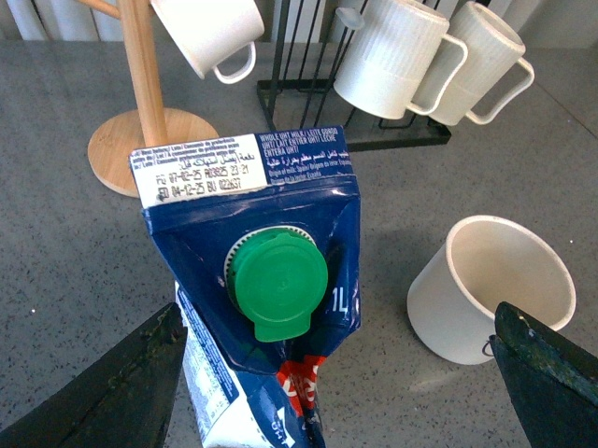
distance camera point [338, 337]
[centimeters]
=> It's 11.7 cm away.
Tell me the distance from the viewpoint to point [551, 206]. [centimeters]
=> It's 44.9 cm away.
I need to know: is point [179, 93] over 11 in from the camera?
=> Yep.
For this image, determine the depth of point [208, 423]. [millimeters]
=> It's 201 mm away.
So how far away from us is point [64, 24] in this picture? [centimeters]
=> It's roughly 46.6 cm from the lens.
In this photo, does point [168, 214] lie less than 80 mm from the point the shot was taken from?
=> Nope.
